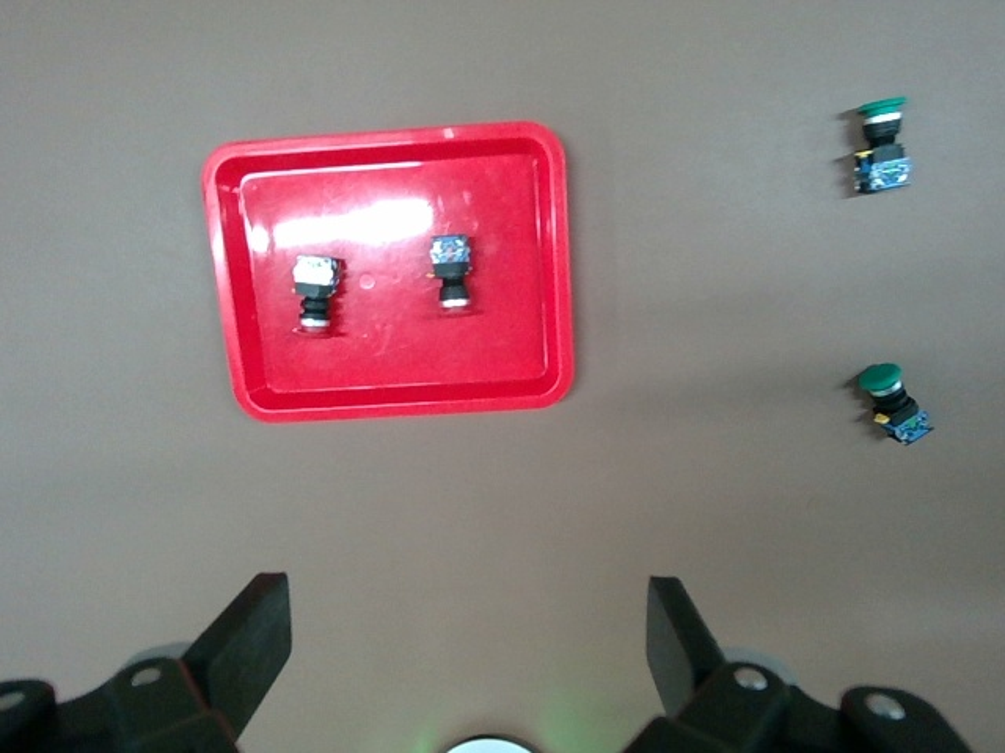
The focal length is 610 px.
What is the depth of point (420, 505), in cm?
64.6
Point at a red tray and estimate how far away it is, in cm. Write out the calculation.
Pixel: (365, 200)
Opposite edges: (217, 285), (567, 262)
Span in the image = √((567 - 217)² + (285 - 262)²) = 351 px
Real span ≈ 33.1 cm
Depth = focal length × real span / span in the image = 610 × 33.1 / 351 = 57.5 cm
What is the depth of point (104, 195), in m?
0.581
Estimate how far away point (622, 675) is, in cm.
68.7
